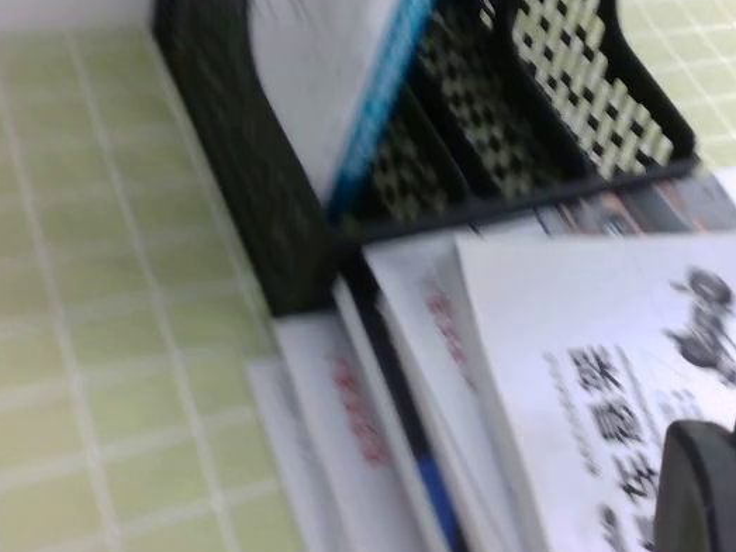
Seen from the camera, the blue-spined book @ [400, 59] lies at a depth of 35 cm.
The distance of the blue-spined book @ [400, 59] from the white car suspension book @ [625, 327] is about 17 cm.
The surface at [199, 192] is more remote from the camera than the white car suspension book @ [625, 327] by 13 cm.
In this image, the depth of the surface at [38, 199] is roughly 50 cm.
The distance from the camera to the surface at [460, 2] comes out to 66 cm.
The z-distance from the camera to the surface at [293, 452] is 45 cm.
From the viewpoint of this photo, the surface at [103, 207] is 51 cm away.
